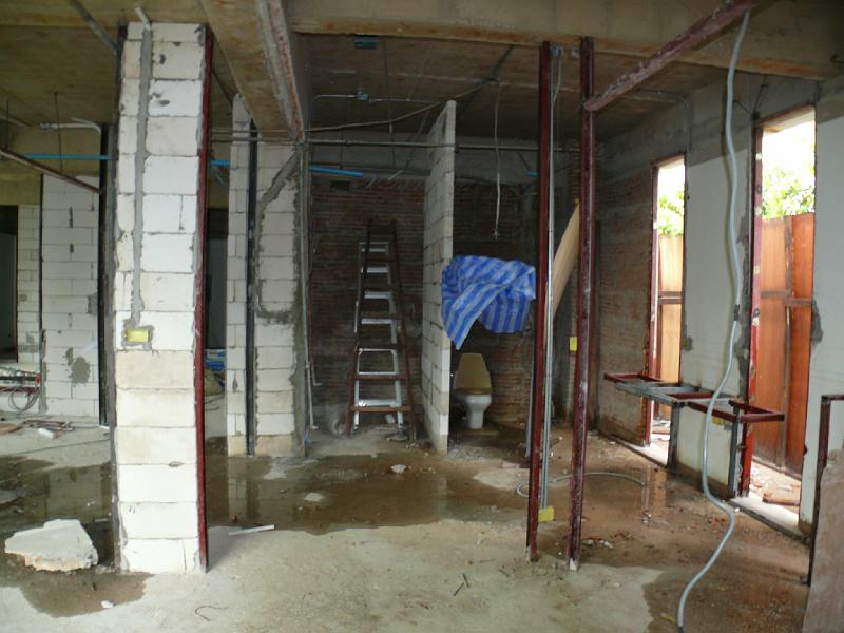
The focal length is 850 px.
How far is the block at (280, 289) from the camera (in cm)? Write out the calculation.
Edges: (258, 290), (295, 290)
Physical size ≈ 33.8 cm
Apparent size = 295 - 258 = 37 px
Depth = focal length · physical size / apparent size = 850 · 33.8 / 37 = 776.5 cm
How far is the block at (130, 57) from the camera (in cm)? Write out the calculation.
Edges: (132, 41), (129, 78)
Physical size ≈ 19.4 cm
Apparent size = √((132 - 129)² + (78 - 41)²) = 37 px
Depth = focal length · physical size / apparent size = 850 · 19.4 / 37 = 445.7 cm
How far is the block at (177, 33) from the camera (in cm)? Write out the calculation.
Edges: (152, 32), (203, 33)
Physical size ≈ 26.8 cm
Apparent size = √((203 - 152)² + (33 - 32)²) = 51 px
Depth = focal length · physical size / apparent size = 850 · 26.8 / 51 = 446.7 cm
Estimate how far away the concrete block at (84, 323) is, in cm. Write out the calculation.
Edges: (69, 321), (97, 322)
Physical size ≈ 33.0 cm
Apparent size = √((97 - 69)² + (322 - 321)²) = 28 px
Depth = focal length · physical size / apparent size = 850 · 33.0 / 28 = 1001.8 cm
